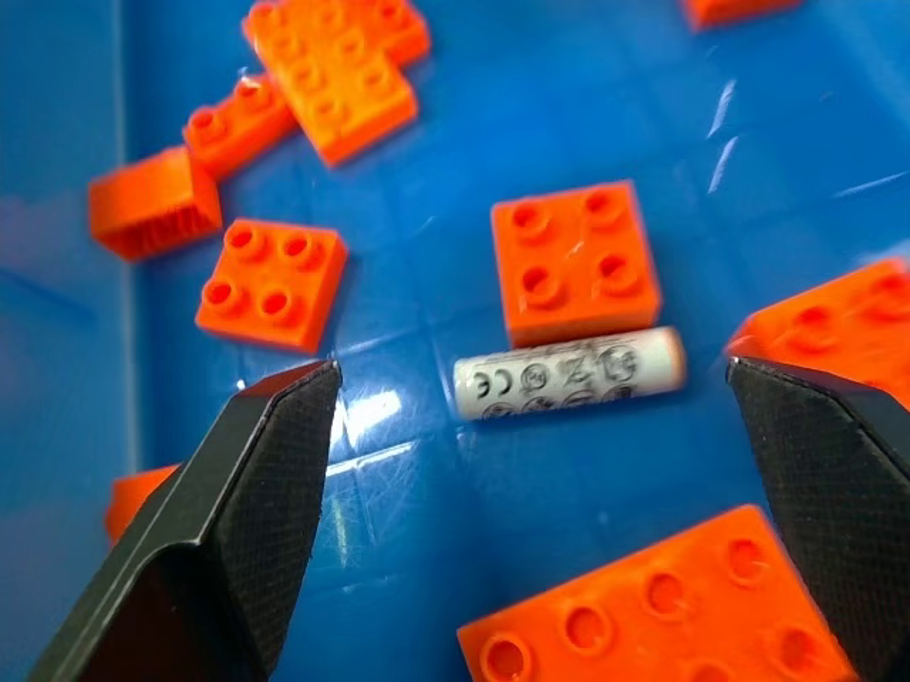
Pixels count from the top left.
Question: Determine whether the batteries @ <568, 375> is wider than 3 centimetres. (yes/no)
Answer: no

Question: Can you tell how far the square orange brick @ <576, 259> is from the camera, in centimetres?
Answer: 12.7 centimetres

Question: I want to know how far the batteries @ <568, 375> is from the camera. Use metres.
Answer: 0.121 metres

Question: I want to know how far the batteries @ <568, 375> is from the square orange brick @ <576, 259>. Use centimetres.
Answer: 2.7 centimetres

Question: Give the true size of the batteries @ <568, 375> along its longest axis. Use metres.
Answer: 0.050 metres

